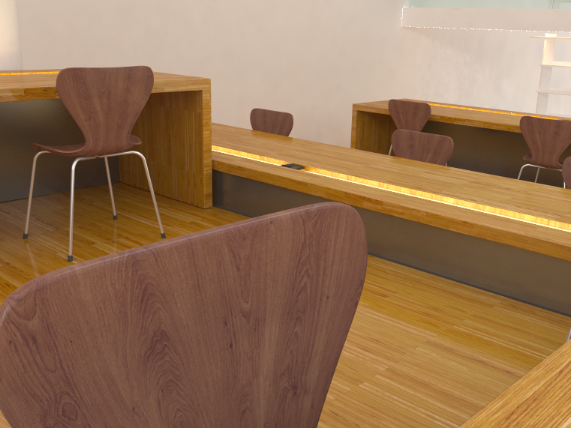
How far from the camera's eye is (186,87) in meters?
2.96

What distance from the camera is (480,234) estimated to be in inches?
87.7

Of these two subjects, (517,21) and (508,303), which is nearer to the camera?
(508,303)

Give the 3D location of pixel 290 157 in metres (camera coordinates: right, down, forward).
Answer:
(0.02, -0.27, 3.26)

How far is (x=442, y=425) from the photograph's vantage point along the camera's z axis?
1.49 m

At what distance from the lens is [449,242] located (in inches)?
92.0

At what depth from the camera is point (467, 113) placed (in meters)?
5.12

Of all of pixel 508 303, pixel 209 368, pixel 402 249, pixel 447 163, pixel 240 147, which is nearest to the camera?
pixel 209 368

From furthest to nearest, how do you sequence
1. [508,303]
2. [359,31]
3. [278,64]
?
1. [359,31]
2. [278,64]
3. [508,303]

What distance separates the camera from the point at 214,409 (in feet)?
1.94

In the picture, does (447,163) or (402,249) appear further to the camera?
(447,163)

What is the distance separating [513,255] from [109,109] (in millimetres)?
1523

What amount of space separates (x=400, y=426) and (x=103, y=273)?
1.15m

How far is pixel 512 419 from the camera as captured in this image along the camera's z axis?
17.9 inches

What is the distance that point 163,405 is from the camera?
0.55m

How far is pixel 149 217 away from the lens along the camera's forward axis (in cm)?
304

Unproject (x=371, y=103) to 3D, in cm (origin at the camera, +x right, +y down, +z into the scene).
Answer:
(73, -93, 559)

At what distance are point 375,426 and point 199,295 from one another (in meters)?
1.03

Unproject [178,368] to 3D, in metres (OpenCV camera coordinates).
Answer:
(-0.09, 0.13, 0.56)

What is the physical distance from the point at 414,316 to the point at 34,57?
402 centimetres

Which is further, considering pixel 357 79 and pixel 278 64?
pixel 357 79

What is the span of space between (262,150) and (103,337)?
296 cm

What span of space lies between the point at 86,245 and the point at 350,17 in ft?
18.1
